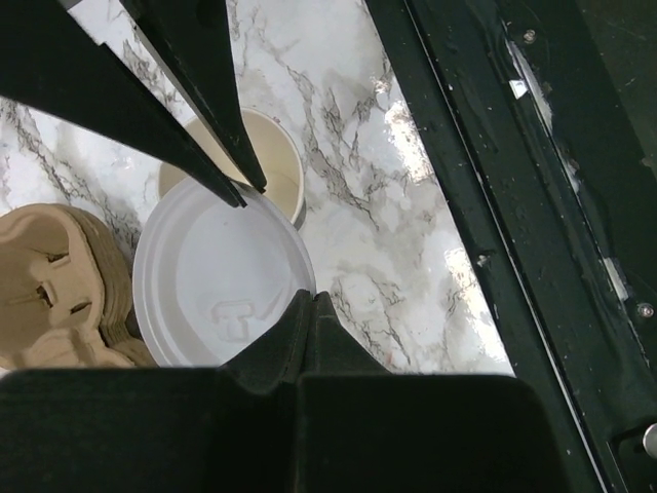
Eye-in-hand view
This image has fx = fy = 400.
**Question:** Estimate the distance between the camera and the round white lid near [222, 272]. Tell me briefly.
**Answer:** Depth: 16.7cm.

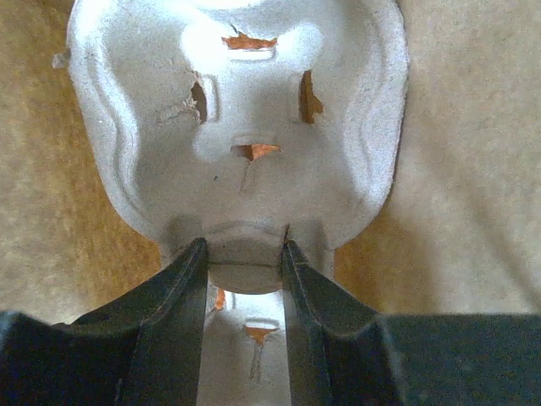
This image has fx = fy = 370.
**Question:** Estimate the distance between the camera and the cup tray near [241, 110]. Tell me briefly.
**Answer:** Depth: 15.8cm.

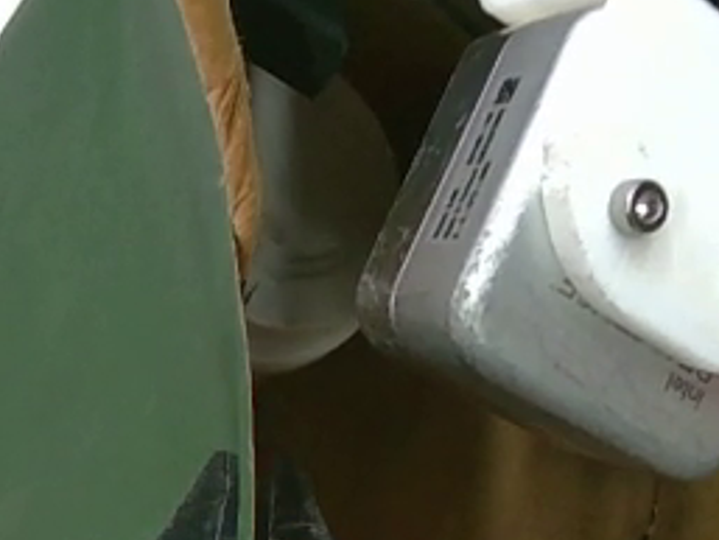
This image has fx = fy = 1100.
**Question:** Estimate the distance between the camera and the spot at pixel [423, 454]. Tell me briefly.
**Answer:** Depth: 30.1cm.

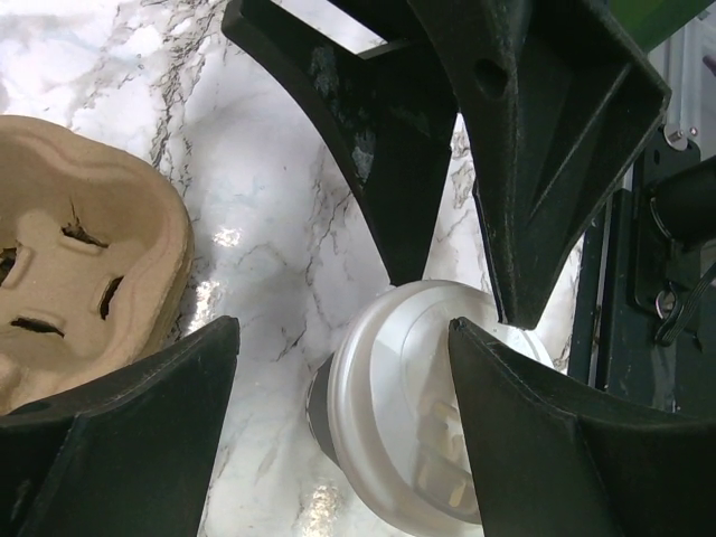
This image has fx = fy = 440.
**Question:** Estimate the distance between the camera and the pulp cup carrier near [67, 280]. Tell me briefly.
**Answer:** Depth: 19.9cm.

